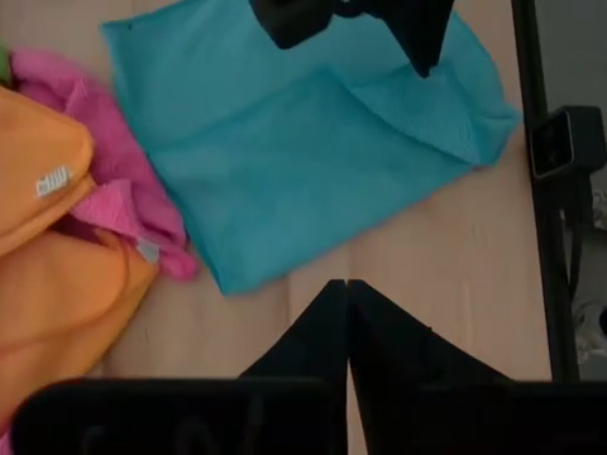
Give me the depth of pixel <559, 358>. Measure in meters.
around 0.300 meters
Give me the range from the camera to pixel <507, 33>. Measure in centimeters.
around 35.4 centimeters
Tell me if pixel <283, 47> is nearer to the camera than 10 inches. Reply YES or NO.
YES
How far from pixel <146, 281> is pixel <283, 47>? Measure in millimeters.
around 187 millimeters
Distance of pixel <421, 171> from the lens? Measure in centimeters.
around 32.7 centimeters
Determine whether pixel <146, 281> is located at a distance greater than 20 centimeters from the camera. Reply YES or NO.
YES
